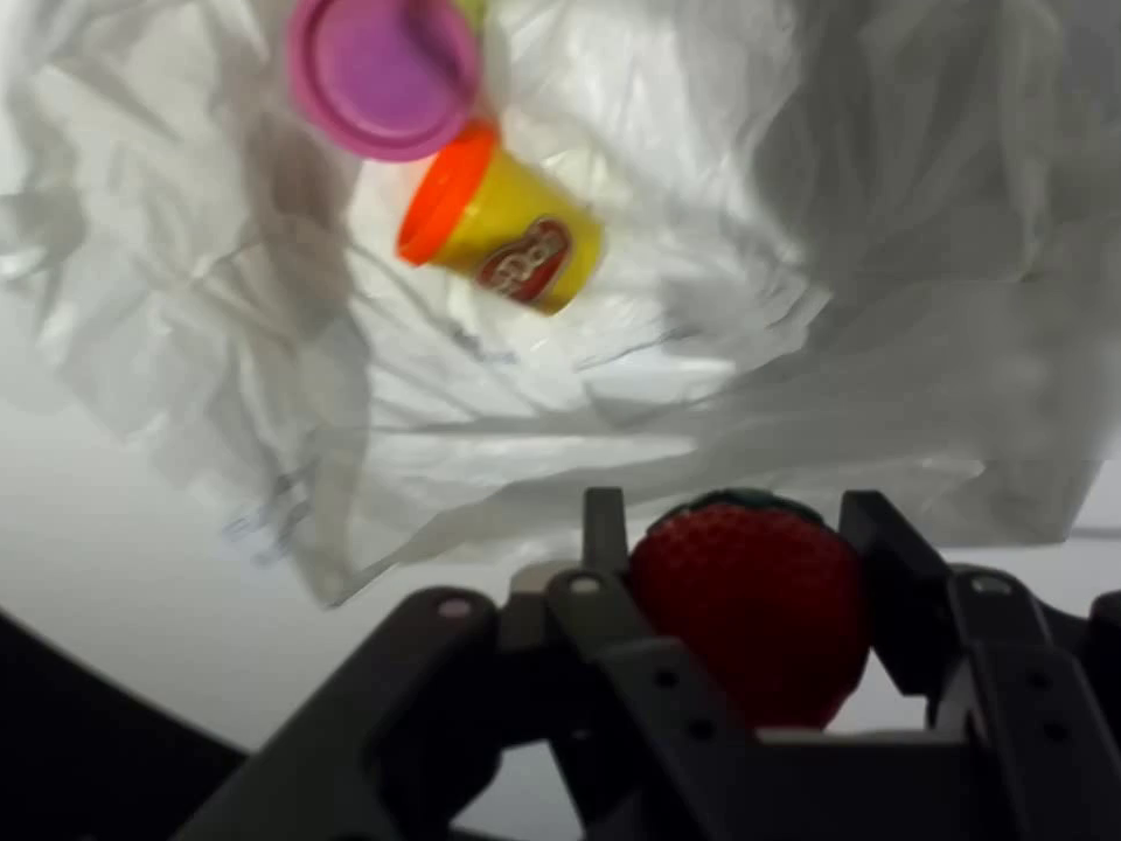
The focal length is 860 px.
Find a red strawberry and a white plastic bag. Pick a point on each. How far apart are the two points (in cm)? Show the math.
Red strawberry: pixel (745, 576), depth ≈ 13.7 cm
White plastic bag: pixel (932, 196), depth ≈ 28.6 cm
Offset across the image ≈ 13.6 cm
Depth offset = 28.6 − 13.7 = 14.9 cm
Distance = √(offset across the image² + depth offset²) = √(13.6² + 14.9²) = 20.2 cm
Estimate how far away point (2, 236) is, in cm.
20.7
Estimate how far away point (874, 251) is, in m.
0.298
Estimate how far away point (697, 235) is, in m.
0.298
